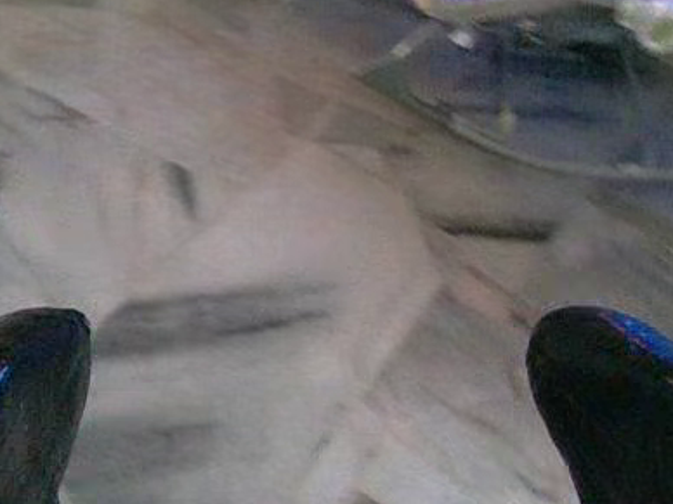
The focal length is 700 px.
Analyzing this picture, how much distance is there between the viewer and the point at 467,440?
2.958 ft

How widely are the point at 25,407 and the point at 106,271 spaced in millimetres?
902

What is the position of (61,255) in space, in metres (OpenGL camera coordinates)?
(-0.380, -0.006, -0.925)

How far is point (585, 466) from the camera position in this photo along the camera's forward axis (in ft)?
0.292

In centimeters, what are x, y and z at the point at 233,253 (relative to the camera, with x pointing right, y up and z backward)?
(-15.2, -0.5, -99.9)

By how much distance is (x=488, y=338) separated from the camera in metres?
1.013

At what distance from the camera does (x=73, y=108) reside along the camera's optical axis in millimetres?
1114

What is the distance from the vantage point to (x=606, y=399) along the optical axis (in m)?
0.084

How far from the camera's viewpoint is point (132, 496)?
0.756 m

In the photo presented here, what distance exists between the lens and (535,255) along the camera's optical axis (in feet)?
3.775

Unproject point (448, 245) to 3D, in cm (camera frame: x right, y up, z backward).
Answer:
(17.1, 0.7, -111.7)

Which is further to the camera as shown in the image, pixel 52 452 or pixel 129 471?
pixel 129 471

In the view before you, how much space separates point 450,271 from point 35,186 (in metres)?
0.633

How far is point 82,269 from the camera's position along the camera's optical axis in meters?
0.920

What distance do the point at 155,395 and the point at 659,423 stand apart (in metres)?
0.818

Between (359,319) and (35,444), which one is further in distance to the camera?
(359,319)

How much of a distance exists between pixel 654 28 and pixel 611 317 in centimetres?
115.2

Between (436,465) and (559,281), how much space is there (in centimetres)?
40.2

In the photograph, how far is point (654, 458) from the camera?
76 millimetres

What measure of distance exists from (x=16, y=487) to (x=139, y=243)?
36.90 inches

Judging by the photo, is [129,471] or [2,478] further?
[129,471]
